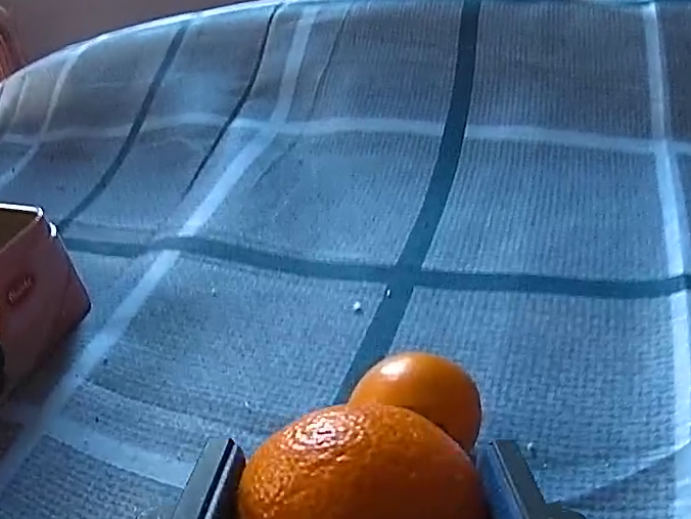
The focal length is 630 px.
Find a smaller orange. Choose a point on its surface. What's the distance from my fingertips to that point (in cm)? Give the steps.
Where the fingertips would meet: pixel (362, 464), depth ≈ 12.9 cm
Smaller orange: pixel (426, 383), depth ≈ 15.4 cm
Forward = object depth - fingertip depth = 15.4 - 12.9 = 2.5 cm
Right of the fingertips ≈ 1.6 cm
Down from the fingertips ≈ -1.4 cm
Total distance = √(forward² + right² + down²) = √(2.5² + 1.6² + (-1.4)²) = 3.3 cm
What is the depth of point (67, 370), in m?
0.22
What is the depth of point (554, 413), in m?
0.17
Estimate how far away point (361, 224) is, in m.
0.27
